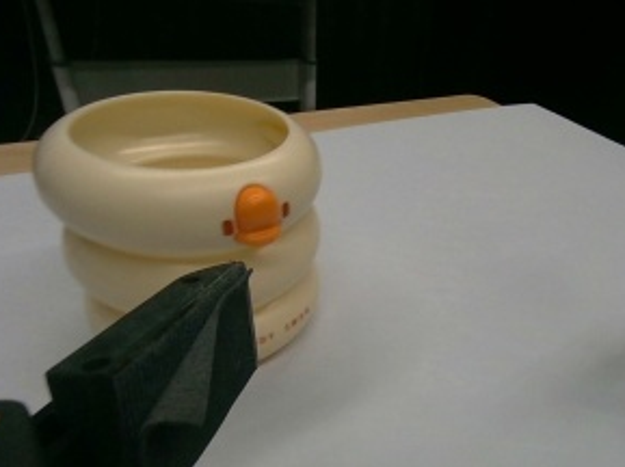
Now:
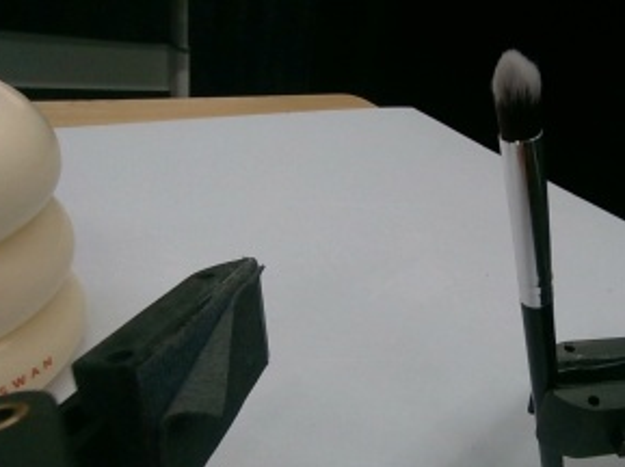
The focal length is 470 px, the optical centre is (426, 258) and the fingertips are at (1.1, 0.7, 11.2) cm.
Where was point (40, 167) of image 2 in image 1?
[315, 176]
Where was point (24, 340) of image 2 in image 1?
[292, 297]
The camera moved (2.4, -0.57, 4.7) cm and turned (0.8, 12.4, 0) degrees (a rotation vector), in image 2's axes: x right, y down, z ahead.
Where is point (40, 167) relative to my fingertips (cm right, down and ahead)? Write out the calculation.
Same point in image 1: (315, 176)
Lens distortion: small
Corrected for the turn = (315, 176) rotated by (-0.8, -12.4, 0) degrees = (200, 177)
Parallax in x = 200 - 40 = 160 px
Pixels from centre = 200 - 426 = -226 px
Depth = (focal length * move right - pixels from centre * move ahead) / parallax = (470 * 2.4 - (-226) * 4.7) / 160 = (1128 - (-1062.2)) / 160 = 2190.2 / 160 = 13.7 cm
Right of the camera ≈ -11.4 cm
Down from the camera ≈ -2.7 cm
From the fingertips = (right, down, depth) - fingertips = (-11.4, -2.7, 13.7) - (1.1, 0.7, 11.2) = (-12.5, -3.4, 2.5) cm
Would closing now pinch that exact spot? no
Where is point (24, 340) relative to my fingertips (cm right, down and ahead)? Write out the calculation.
Same point in image 1: (292, 297)
Lens distortion: small
Corrected for the turn = (292, 297) rotated by (-0.8, -12.4, 0) degrees = (173, 308)
Parallax in x = 173 - 24 = 149 px
Pixels from centre = 173 - 426 = -253 px
Depth = (focal length * move right - pixels from centre * move ahead) / parallax = (470 * 2.4 - (-253) * 4.7) / 149 = (1128 - (-1189.1)) / 149 = 2317.1 / 149 = 15.6 cm
Right of the camera ≈ -13.5 cm
Down from the camera ≈ 2.7 cm
From the fingertips = (right, down, depth) - fingertips = (-13.5, 2.7, 15.6) - (1.1, 0.7, 11.2) = (-14.6, 2.0, 4.4) cm
Would closing now pinch that exact spot? no
